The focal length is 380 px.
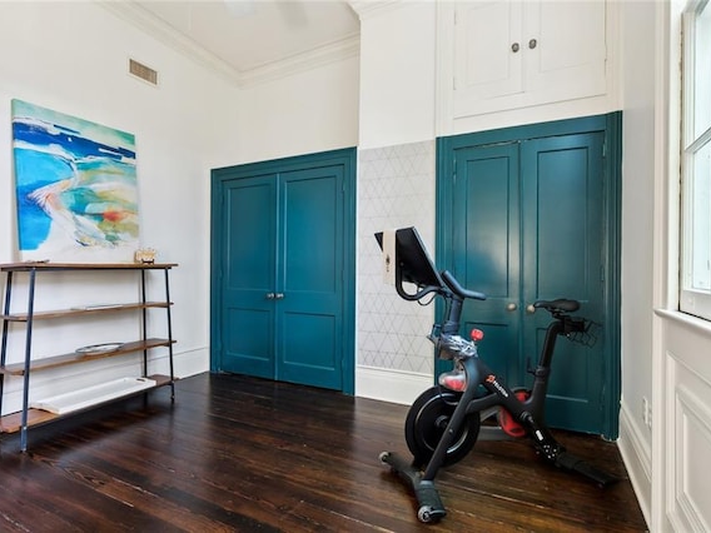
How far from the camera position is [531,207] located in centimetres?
280

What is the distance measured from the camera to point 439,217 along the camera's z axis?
10.2ft

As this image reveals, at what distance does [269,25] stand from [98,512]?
4127mm

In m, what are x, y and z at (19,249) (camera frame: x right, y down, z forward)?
(-2.44, -0.12, 2.72)

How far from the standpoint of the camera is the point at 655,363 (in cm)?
158

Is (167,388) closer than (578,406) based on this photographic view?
No

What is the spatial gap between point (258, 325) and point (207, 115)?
2.48 metres

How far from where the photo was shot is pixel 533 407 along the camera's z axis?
2215 mm

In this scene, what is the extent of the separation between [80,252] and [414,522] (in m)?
3.13

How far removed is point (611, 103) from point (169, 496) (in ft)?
11.9

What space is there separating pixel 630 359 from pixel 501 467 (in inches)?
40.5

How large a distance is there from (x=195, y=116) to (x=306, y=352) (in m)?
2.86

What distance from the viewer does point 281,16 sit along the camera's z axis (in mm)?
3649

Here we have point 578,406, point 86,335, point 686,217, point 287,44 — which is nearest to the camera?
point 686,217

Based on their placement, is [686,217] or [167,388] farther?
[167,388]

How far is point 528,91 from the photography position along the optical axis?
112 inches

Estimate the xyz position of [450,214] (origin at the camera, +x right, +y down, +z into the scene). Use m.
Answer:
(0.77, -0.42, 3.07)

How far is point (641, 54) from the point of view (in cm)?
201

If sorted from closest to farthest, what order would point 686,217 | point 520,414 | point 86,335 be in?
point 686,217 → point 520,414 → point 86,335

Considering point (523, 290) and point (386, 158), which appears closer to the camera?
point (523, 290)

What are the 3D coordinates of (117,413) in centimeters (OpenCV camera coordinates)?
(-192, 118, 302)

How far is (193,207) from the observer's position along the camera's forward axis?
4.18m

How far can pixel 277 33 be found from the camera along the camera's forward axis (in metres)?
3.90
